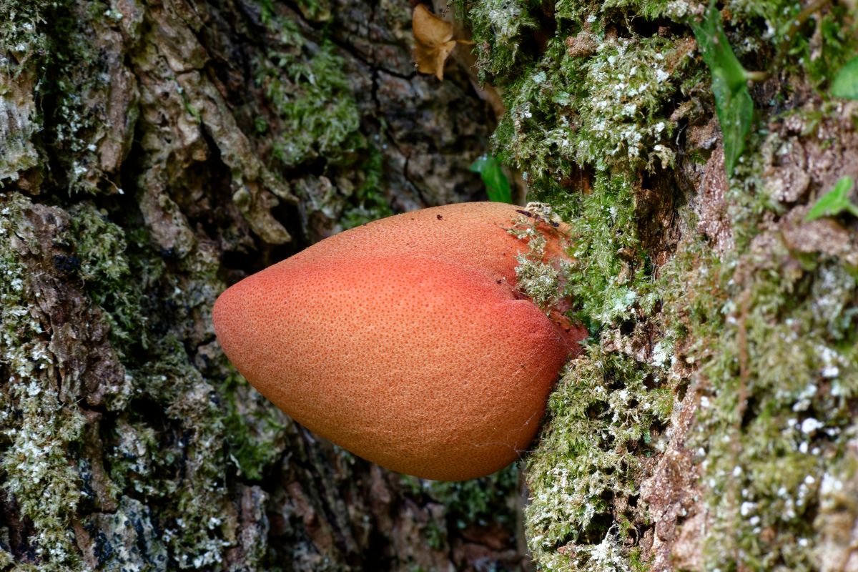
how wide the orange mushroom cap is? About 9.5 cm.
